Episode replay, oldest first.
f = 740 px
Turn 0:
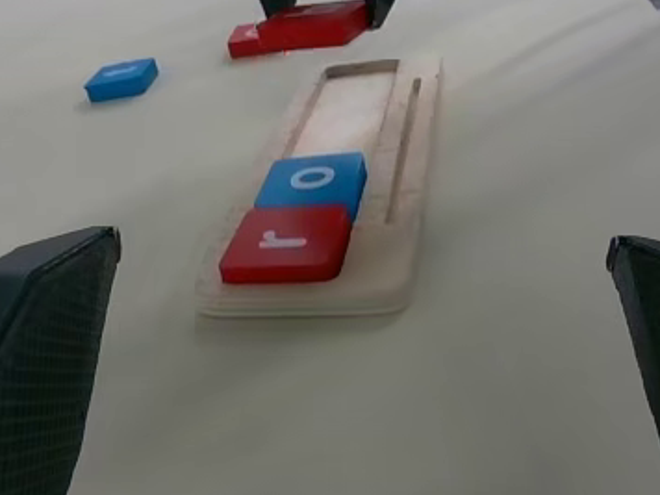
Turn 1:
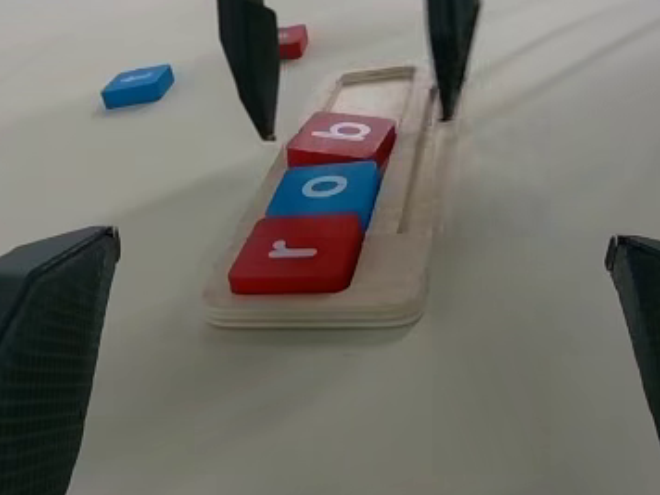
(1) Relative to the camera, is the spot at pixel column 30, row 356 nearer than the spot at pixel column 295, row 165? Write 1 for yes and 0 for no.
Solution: 1
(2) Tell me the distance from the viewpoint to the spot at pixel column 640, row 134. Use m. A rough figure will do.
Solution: 0.25 metres.
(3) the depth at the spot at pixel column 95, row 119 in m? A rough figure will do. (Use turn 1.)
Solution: 0.36 metres.
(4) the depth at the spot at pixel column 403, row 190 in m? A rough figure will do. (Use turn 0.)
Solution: 0.23 metres.
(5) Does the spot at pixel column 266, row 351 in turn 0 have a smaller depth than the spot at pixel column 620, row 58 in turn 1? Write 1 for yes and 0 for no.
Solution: 1
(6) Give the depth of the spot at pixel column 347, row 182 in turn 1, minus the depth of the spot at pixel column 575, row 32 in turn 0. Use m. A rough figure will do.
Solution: -0.10 metres.
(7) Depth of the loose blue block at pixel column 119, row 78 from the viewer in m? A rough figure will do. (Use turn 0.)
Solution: 0.36 metres.
